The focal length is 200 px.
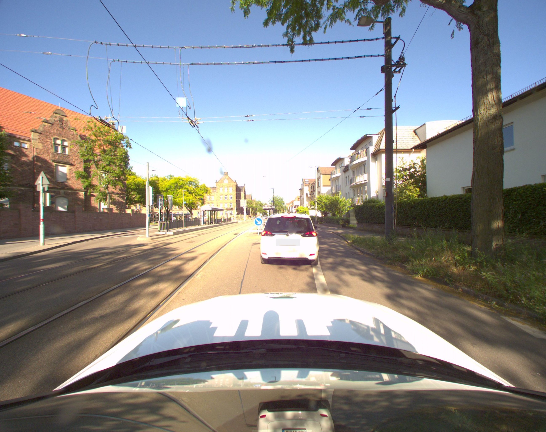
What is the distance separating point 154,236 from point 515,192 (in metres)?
19.6

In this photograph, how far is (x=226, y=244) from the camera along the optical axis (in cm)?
1133

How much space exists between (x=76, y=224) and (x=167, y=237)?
39.2 feet

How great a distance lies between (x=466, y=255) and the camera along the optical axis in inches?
187

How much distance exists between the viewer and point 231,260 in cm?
719

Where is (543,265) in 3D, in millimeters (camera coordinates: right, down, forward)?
(4621, 861, 3540)

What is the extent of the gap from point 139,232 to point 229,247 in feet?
54.8

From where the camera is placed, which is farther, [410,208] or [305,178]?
[305,178]

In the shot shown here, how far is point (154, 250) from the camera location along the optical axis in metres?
9.83

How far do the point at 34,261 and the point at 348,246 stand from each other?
42.9 ft

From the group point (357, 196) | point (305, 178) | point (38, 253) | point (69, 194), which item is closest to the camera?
point (38, 253)

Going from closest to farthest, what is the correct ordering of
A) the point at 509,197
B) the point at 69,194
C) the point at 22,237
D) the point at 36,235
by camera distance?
the point at 509,197
the point at 22,237
the point at 36,235
the point at 69,194

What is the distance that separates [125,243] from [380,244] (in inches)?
551

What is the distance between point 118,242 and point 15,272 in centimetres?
724

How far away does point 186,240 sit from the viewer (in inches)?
531

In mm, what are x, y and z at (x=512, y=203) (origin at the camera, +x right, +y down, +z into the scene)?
(7762, -354, 6721)

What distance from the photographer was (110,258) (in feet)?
26.5

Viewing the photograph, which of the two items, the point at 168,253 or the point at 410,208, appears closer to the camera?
the point at 168,253

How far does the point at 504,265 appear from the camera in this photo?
4.04 m

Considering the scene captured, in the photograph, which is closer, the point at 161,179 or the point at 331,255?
the point at 331,255

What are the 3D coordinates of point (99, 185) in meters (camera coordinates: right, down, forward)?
(-28.43, -4.68, 32.81)

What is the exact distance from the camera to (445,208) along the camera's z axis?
937cm

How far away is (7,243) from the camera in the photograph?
11951mm
